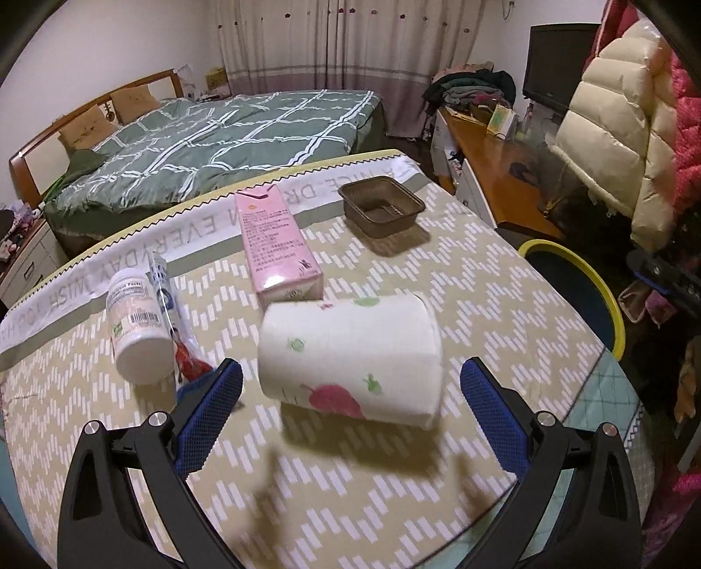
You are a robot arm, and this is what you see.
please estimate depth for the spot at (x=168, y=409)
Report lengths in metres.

Somewhere near 0.134 m.

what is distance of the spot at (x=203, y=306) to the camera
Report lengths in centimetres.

Close to 19.0 cm.

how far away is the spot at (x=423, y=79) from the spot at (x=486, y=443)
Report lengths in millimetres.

Looks like 2943 mm.

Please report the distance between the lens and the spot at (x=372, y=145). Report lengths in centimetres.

131.1 cm, roughly.

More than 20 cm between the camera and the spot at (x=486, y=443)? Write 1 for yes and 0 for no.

0

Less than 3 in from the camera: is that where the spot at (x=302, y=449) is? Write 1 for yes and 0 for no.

0

